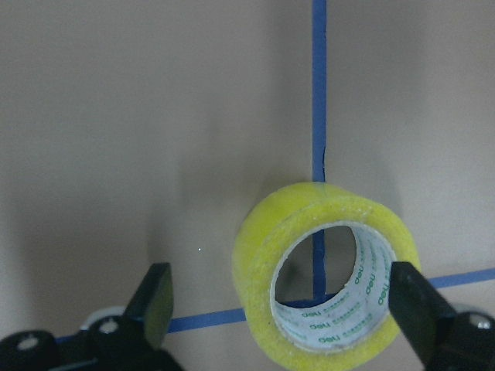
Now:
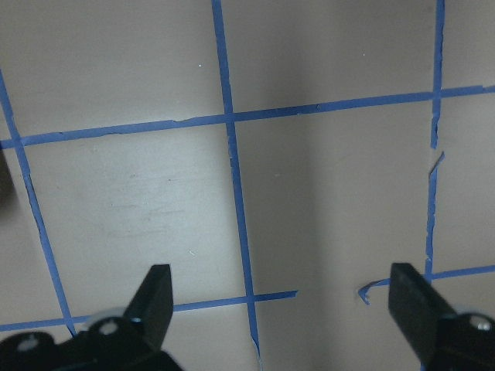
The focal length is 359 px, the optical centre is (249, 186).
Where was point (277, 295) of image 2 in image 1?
out of view
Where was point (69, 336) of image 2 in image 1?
out of view
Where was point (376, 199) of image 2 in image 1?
out of view
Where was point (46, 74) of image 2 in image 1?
out of view
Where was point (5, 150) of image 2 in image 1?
out of view
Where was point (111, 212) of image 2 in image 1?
out of view
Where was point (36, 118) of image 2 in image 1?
out of view
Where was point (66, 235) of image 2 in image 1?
out of view
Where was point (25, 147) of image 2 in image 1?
out of view
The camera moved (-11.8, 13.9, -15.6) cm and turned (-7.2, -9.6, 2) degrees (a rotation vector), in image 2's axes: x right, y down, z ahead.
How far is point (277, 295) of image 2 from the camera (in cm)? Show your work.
Same point in image 1: out of view, so can't triangulate
Depth by eye ≈ 45.9 cm
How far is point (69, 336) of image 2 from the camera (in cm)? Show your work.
Same point in image 1: out of view, so can't triangulate
Depth by eye ≈ 45.3 cm
